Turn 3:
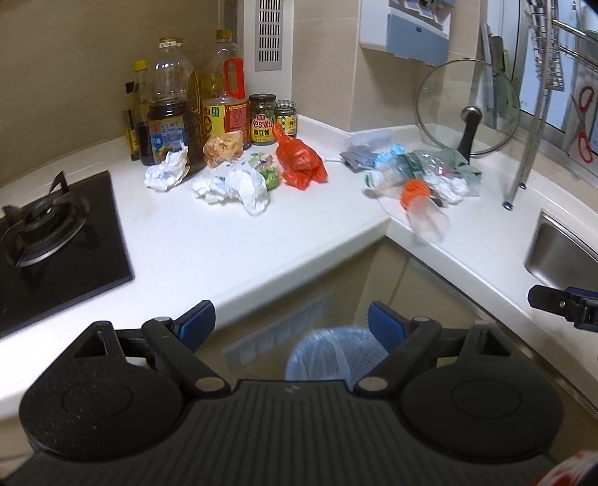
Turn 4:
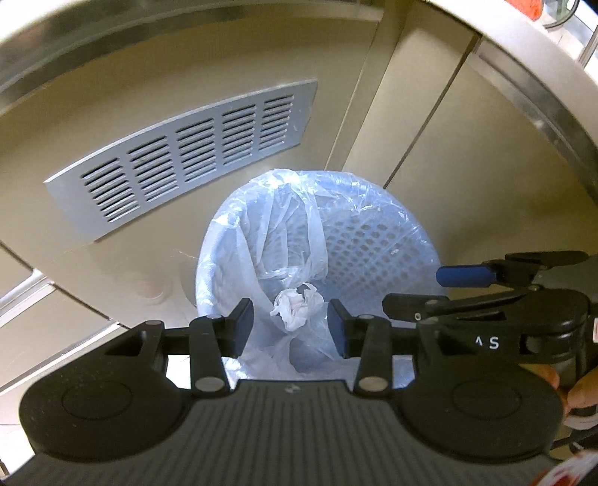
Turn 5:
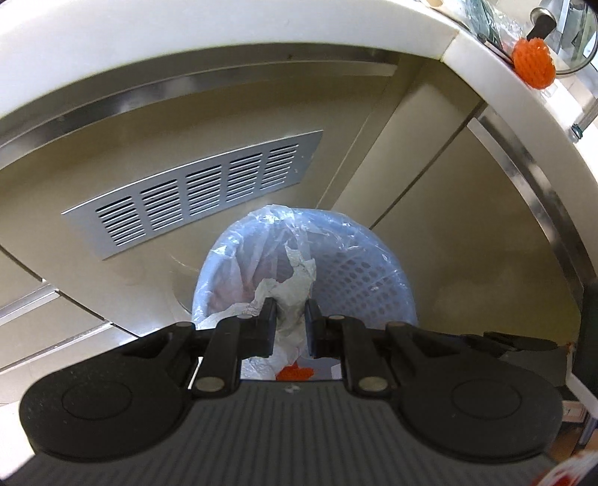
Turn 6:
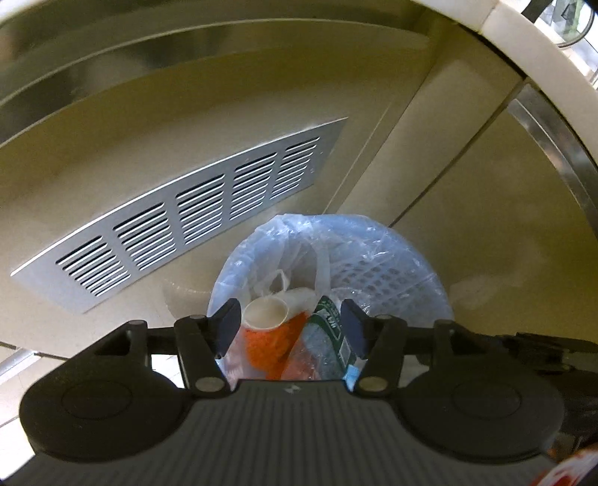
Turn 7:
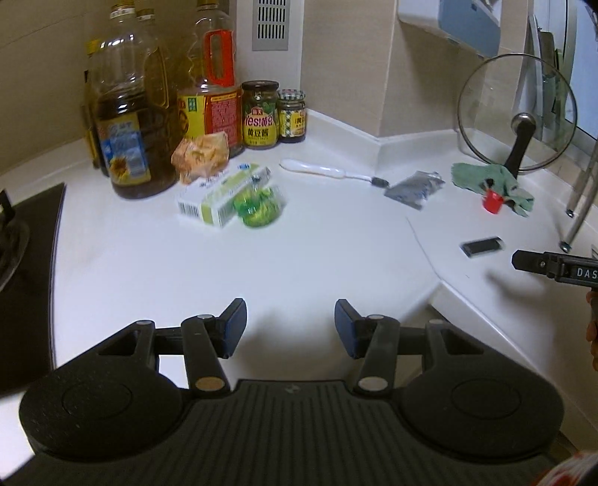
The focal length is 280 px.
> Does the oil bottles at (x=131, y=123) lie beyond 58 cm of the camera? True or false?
false
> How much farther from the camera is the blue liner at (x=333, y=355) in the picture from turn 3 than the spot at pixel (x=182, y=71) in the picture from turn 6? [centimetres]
47.1
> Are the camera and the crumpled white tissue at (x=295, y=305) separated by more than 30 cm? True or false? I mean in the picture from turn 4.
true
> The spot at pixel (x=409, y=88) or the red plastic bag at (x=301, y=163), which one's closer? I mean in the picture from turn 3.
red plastic bag at (x=301, y=163)
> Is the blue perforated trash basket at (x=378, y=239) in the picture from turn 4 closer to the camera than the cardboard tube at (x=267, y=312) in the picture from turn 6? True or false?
false
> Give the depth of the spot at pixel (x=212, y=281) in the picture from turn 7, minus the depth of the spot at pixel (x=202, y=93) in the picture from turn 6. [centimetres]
16.6
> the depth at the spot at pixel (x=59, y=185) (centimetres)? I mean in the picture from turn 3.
43.4
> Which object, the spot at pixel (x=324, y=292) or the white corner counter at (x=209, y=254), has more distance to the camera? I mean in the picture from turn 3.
spot at pixel (x=324, y=292)
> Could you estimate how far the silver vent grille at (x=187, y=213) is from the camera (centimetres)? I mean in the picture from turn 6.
15.8
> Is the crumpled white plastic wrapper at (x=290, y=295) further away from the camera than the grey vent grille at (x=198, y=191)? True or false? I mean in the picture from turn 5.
false
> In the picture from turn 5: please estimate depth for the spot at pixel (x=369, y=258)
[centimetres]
33.6
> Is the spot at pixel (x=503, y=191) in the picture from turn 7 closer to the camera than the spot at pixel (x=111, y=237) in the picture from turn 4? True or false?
false
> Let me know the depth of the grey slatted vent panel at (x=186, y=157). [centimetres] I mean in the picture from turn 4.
20.2
